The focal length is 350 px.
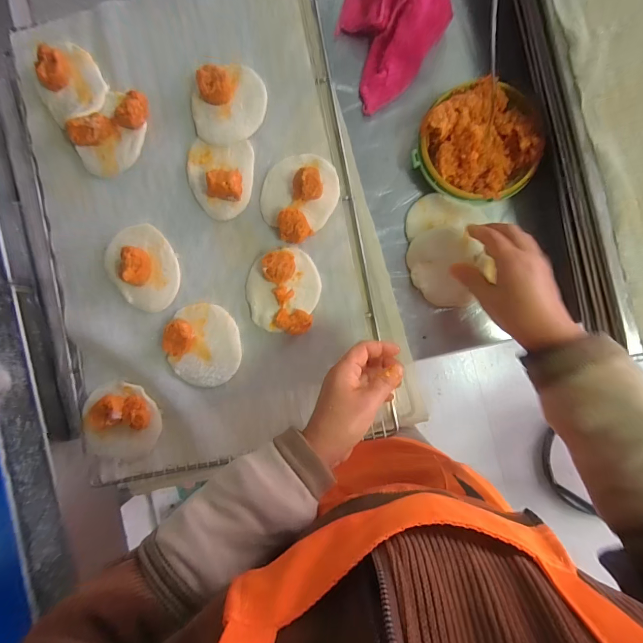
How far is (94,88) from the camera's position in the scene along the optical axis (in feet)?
1.449

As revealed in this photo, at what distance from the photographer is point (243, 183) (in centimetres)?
43.4

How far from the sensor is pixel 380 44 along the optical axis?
429 millimetres

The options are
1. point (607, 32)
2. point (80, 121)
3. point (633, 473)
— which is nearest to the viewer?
point (633, 473)

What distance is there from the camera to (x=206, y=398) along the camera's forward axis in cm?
43.2

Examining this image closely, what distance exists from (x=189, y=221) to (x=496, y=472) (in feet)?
3.999

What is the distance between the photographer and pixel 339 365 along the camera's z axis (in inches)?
12.80

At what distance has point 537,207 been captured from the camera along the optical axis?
0.453 meters

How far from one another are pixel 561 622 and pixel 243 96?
0.535 meters

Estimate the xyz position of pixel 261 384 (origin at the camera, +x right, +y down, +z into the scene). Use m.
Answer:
(-0.074, 0.078, 0.426)

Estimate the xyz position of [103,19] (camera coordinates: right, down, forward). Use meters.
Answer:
(-0.279, -0.388, 0.446)

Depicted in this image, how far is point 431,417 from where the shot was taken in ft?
3.925

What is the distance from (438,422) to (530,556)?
1062 millimetres

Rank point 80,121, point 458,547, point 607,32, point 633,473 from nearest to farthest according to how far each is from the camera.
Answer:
point 458,547 < point 633,473 < point 607,32 < point 80,121

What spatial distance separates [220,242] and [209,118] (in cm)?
15.4

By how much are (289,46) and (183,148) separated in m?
0.184

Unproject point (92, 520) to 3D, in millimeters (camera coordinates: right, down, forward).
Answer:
(-298, 259, 452)

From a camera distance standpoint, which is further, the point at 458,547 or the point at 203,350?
the point at 203,350

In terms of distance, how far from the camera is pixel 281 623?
7.08 inches

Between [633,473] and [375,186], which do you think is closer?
[633,473]

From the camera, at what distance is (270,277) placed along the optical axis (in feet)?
1.365

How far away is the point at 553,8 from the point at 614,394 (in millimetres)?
381

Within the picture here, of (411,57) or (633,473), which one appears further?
(411,57)
